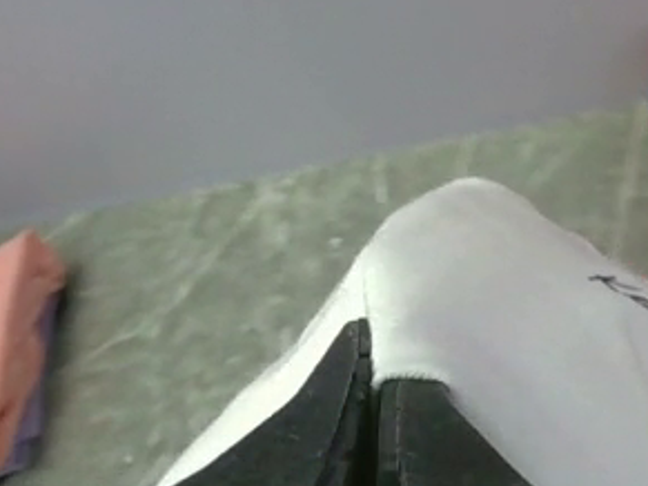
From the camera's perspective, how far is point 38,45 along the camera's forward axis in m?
0.755

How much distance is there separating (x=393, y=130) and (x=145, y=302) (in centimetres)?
28.2

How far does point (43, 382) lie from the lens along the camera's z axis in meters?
0.840

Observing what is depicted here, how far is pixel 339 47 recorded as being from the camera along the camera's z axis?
2.315ft

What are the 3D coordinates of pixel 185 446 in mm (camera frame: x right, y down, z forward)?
(-112, 167, 736)

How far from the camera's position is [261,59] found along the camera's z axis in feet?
2.392

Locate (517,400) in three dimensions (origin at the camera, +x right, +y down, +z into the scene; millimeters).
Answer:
(30, 25, 135)

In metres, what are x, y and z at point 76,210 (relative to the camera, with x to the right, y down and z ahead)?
(-0.260, -0.034, 0.959)

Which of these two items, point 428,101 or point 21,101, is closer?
point 428,101

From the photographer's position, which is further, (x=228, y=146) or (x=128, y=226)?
(x=128, y=226)

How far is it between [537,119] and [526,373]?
63.5cm

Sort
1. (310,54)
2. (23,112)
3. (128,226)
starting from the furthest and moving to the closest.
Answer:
(128,226)
(23,112)
(310,54)

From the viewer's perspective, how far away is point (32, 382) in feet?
2.679

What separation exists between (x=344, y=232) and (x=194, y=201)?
183 mm

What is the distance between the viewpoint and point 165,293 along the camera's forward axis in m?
0.837

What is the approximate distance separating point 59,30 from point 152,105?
105mm

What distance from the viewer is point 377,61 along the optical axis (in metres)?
0.712

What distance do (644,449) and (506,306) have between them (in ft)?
0.112

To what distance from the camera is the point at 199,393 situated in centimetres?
75.8

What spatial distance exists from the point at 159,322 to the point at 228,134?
0.183m

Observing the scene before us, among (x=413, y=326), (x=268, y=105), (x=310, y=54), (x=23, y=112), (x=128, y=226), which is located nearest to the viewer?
(x=413, y=326)

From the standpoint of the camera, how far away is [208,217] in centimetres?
86.3
